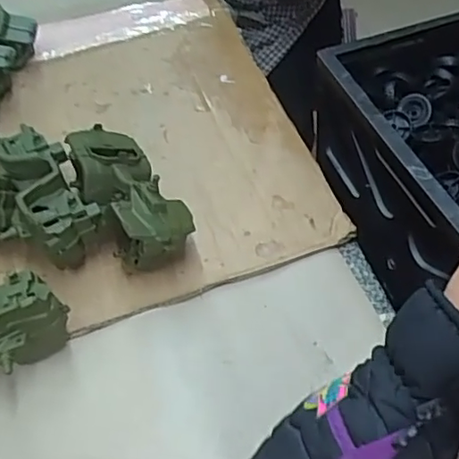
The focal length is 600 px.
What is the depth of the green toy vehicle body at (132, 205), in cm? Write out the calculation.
Edges: (80, 130), (168, 262)
Actual size ≈ 16.4 cm
Size in the image = √((168 − 80)² + (262 − 130)²) = 159 px
Distance = focal length × actual size / size in the image = 600 × 16.4 / 159 = 61.9 cm
